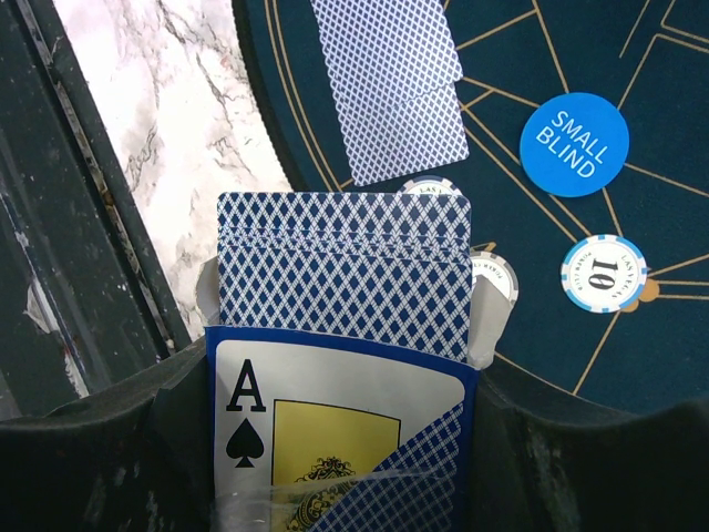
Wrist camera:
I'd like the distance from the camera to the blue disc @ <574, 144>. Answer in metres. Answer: 0.212 m
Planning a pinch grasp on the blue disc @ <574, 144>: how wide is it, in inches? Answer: 2.0 in
